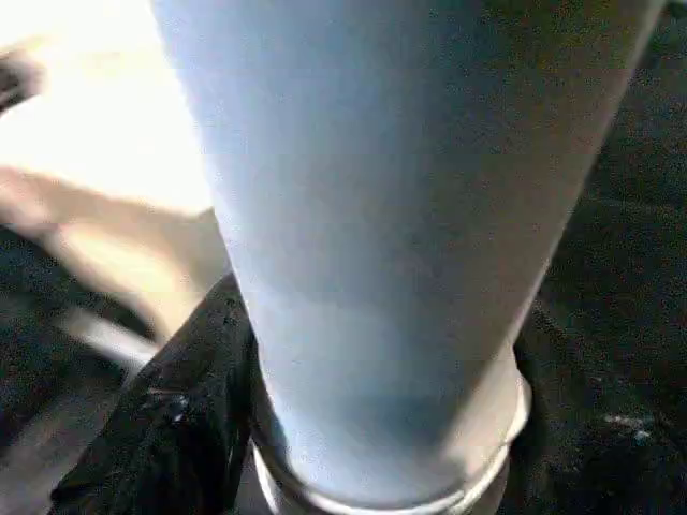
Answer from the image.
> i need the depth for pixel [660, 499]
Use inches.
About 2.2 inches
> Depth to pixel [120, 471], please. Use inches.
About 2.2 inches
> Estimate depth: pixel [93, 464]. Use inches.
About 2.2 inches
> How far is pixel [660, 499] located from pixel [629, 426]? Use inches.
About 0.4 inches
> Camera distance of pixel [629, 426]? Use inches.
About 2.4 inches
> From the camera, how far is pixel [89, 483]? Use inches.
About 2.1 inches
